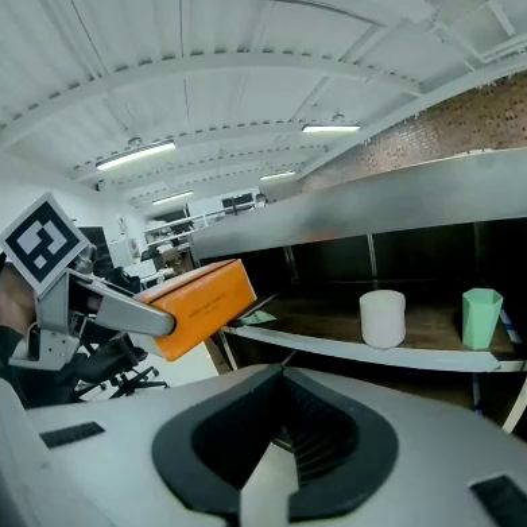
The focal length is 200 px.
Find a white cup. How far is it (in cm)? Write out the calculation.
Pixel: (384, 320)
Edges: (361, 320), (405, 320)
Apparent span = 405 − 361 = 44 px
Actual span ≈ 8.0 cm
Depth = focal length × actual span / apparent span = 200 × 8.0 / 44 = 36.4 cm
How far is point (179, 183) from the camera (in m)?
4.430
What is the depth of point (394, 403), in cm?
6.7
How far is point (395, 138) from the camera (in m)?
3.170
